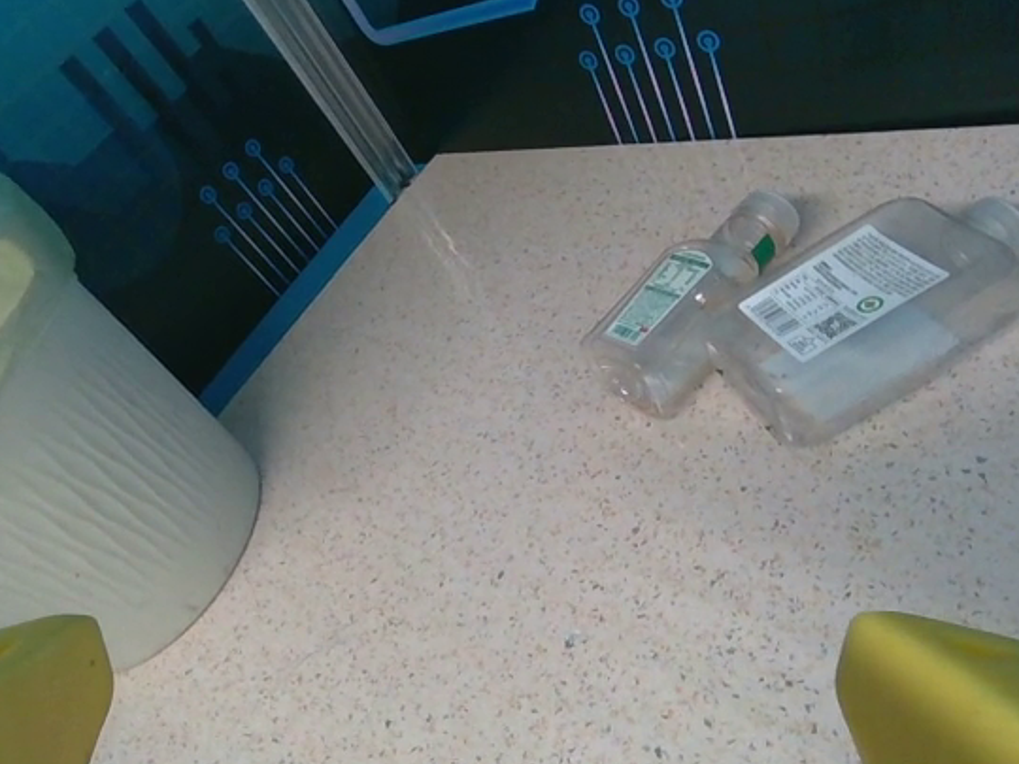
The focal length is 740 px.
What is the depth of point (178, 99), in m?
0.73
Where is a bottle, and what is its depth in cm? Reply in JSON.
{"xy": [906, 285], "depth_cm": 36.9}
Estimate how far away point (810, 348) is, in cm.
37.3
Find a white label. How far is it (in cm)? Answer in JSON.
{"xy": [861, 276], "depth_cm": 38.9}
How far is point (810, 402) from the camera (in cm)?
36.4
